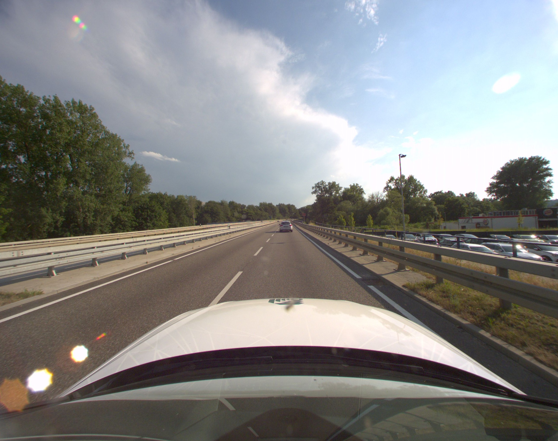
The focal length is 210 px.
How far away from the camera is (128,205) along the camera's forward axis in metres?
67.7

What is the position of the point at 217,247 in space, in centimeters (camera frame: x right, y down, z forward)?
(-421, 181, 1337)

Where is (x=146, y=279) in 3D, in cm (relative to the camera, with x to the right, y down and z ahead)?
(-394, 173, 604)

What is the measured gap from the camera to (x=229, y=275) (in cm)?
636

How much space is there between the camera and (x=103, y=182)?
53.3 meters

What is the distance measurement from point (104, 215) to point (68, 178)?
1398 cm

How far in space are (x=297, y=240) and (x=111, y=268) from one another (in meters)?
12.0

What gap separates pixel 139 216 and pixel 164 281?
241 feet

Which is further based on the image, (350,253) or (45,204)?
(45,204)

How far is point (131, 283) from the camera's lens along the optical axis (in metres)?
5.66

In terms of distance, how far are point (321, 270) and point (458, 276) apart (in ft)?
12.3

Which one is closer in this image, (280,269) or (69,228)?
(280,269)

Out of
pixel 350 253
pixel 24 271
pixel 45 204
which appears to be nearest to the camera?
pixel 24 271

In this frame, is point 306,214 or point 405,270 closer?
point 405,270

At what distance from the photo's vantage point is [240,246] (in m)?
13.6

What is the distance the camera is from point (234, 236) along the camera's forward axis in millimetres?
21631

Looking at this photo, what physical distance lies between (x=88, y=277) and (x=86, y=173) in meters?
59.1

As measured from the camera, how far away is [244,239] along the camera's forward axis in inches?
766

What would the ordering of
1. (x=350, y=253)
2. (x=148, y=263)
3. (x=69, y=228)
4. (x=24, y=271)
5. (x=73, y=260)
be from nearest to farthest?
(x=24, y=271)
(x=73, y=260)
(x=148, y=263)
(x=350, y=253)
(x=69, y=228)

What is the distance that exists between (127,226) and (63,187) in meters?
18.3

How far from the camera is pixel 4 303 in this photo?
4.23 m

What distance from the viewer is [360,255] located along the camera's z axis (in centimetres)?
866

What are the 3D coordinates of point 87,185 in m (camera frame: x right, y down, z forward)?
(-47.33, -8.14, 50.47)
